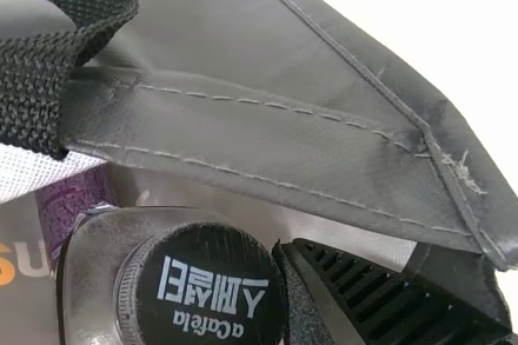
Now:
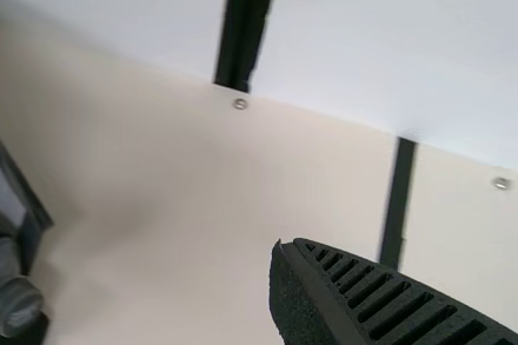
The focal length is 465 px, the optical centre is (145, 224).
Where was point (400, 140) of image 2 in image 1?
out of view
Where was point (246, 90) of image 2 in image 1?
out of view
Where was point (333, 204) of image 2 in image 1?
out of view
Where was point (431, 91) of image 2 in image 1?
out of view
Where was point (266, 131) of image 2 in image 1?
out of view
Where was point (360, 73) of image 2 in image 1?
out of view
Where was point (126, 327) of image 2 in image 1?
out of view
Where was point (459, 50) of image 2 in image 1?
out of view
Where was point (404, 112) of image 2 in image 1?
out of view
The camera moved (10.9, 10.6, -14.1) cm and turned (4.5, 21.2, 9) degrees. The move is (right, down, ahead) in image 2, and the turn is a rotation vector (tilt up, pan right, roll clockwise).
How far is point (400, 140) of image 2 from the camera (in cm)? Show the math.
Match in image 1: out of view, so can't triangulate
Depth by eye ≈ 45.6 cm
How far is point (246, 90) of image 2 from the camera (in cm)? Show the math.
Match in image 1: out of view, so can't triangulate
Depth by eye ≈ 48.7 cm
